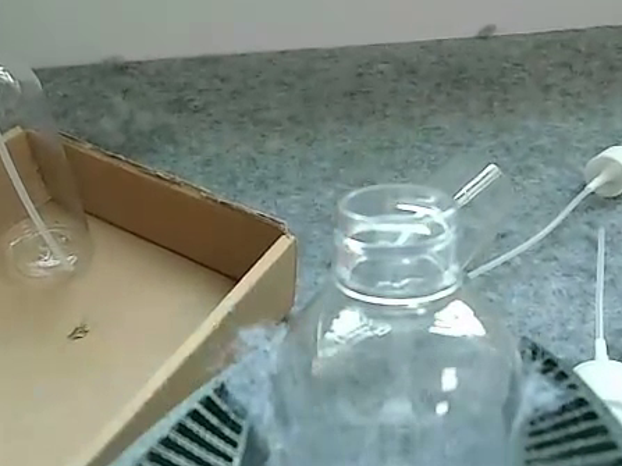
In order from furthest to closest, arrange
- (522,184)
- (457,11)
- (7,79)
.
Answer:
1. (457,11)
2. (522,184)
3. (7,79)

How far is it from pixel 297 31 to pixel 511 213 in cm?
21.0

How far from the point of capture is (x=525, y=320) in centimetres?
26.4

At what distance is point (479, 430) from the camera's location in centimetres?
10.6

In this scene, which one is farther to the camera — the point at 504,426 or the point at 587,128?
the point at 587,128

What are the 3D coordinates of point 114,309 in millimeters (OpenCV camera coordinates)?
(-83, 32, 266)

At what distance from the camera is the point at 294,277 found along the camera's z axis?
25.6cm

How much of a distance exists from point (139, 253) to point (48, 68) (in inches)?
7.96

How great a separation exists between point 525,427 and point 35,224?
22.3 centimetres

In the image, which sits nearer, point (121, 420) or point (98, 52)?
point (121, 420)

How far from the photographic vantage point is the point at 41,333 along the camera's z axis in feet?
0.841

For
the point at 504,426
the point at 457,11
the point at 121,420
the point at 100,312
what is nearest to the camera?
the point at 504,426

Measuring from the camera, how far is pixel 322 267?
0.941 feet

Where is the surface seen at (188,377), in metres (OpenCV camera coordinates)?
(-0.040, 0.047, 0.202)

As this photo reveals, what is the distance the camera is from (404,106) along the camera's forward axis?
393 millimetres

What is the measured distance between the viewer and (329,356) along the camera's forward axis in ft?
0.367

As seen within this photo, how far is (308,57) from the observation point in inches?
17.28

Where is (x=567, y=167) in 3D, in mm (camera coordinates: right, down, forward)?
(141, -36, 346)

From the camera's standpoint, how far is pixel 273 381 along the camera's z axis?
114 millimetres

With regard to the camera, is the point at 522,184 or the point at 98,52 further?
the point at 98,52

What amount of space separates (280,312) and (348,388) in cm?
14.8

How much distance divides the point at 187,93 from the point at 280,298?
0.201 metres

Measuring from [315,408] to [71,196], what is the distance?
19.7cm
